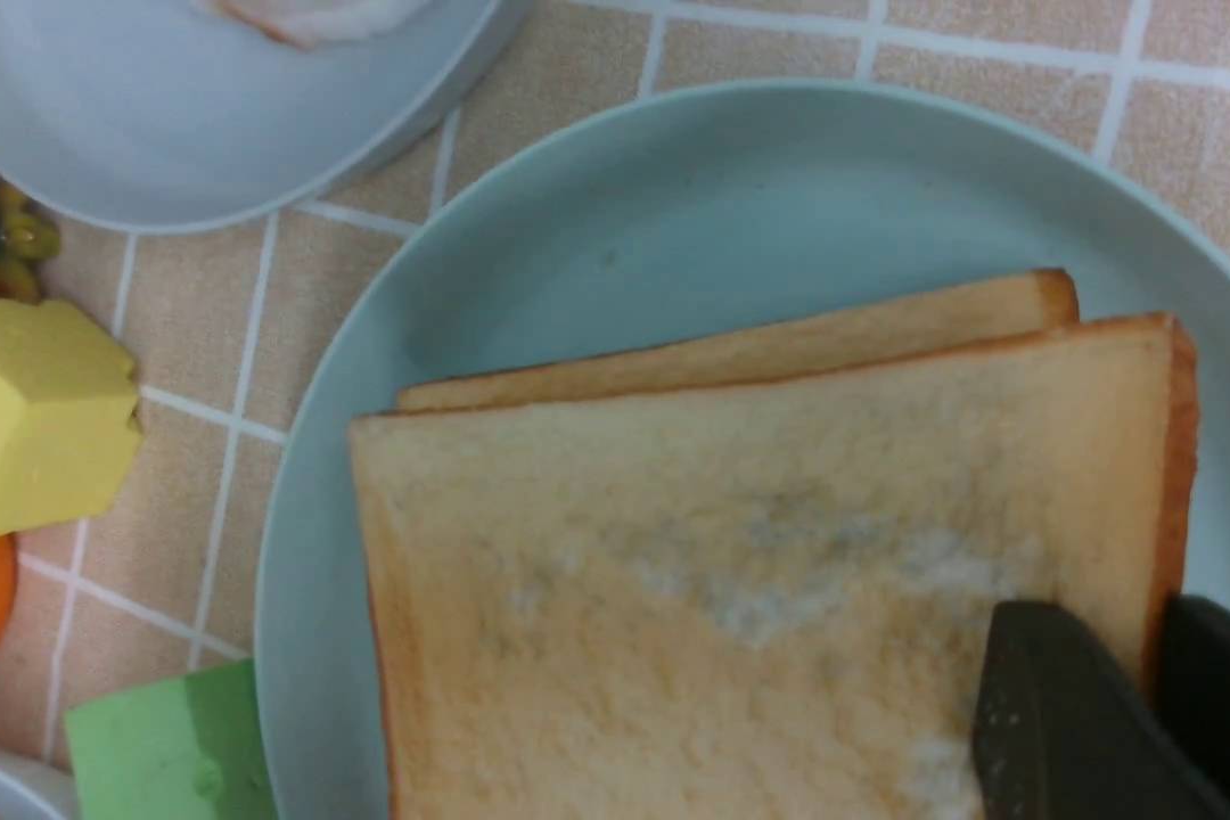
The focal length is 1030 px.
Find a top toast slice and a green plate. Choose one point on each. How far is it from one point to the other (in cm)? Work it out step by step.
Top toast slice: pixel (767, 548), depth: about 12.2 cm
Green plate: pixel (767, 170), depth: about 17.0 cm
Offset across the image: about 5.7 cm
Depth offset = 17.0 - 12.2 = 4.8 cm
Distance = sqrt(offset across the image^2 + depth offset^2) = sqrt(5.7^2 + 4.8^2) = 7.5 cm
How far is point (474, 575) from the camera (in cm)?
14.0
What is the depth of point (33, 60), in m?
0.248
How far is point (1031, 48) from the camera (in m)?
0.173
